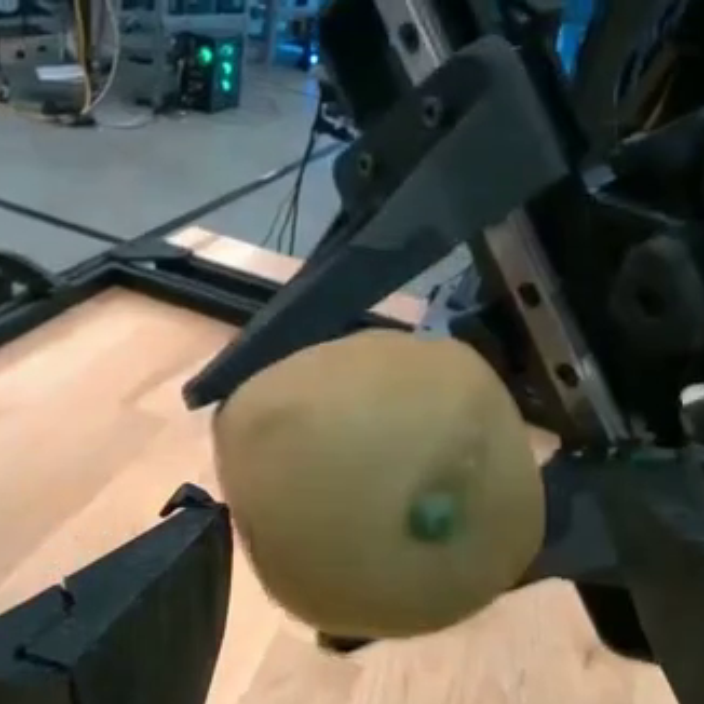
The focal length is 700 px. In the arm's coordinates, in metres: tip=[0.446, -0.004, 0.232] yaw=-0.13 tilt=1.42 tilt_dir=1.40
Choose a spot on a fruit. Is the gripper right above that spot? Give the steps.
Fruit: pixel (376, 463)
Where the gripper would land: (424, 517)
Error right in the picture ≈ -0.012 m
Error up in the picture ≈ -0.014 m (measured parallel to the ground, though from here the point appears above the landing spot)
Picture right, in the arm's axes = (cos(yaw), sin(yaw)) = (cos(-0.13), sin(-0.13)) = (0.992, -0.130)
Picture up, in the arm's axes = (-sin(yaw), cos(yaw)) = (0.130, 0.992)
Move = error right × picture right + error up × picture up = -0.012 × (0.992, -0.130) + (-0.014) × (0.130, 0.992) = (-0.014, -0.012) m
Goal = tip + move = (0.446, -0.004) + (-0.014, -0.012) = (0.432, -0.016) m
Distance to move = √((-0.014)² + (-0.012)²) = 0.018 m
Lined up (within 0.02 m)? 0.018 < 0.02, so yes
